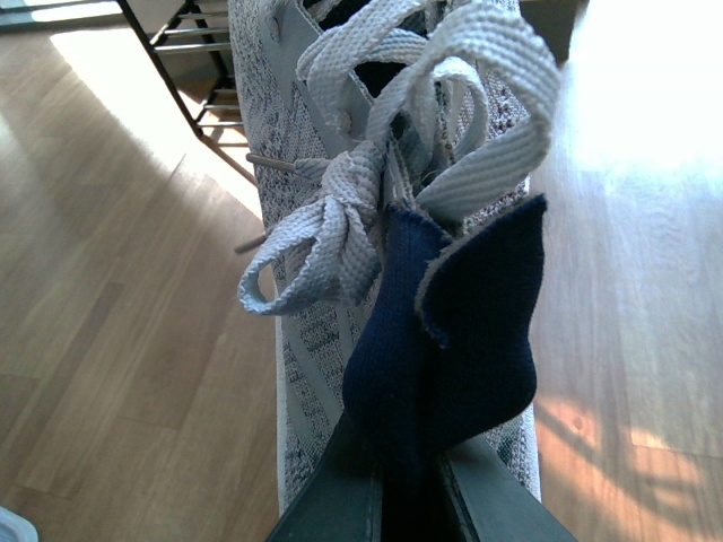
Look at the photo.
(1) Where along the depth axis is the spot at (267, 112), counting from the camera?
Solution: Close to 14.5cm.
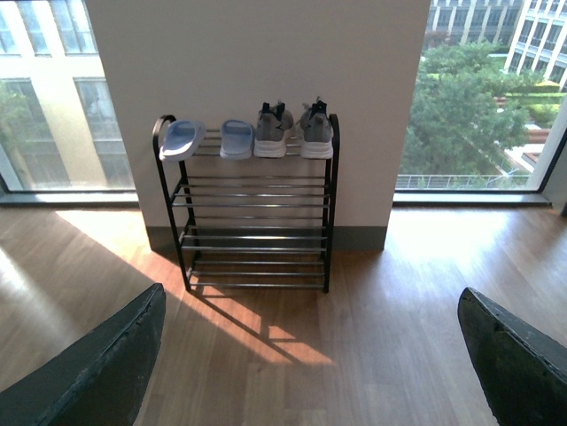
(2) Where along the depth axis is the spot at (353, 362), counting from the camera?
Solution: Close to 94.2cm.
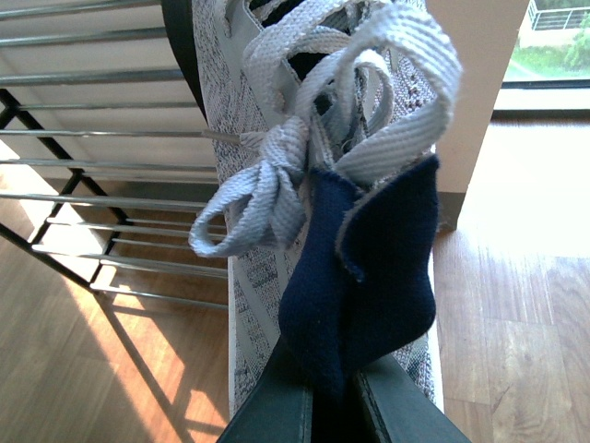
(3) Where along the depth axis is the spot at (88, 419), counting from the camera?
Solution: Close to 66.2cm.
